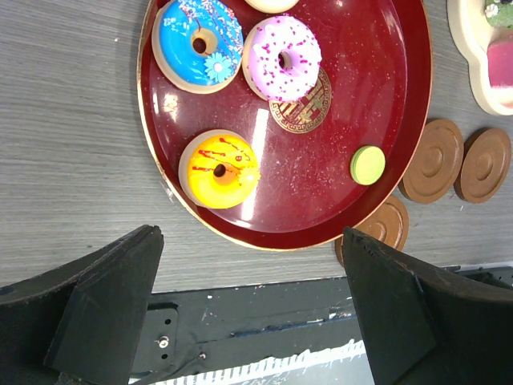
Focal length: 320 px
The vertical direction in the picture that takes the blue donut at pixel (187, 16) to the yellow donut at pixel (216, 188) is down.
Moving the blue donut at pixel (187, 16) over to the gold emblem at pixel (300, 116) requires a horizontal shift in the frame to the right.
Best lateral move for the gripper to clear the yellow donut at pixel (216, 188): right.
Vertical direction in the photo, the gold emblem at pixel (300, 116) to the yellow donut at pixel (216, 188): down.
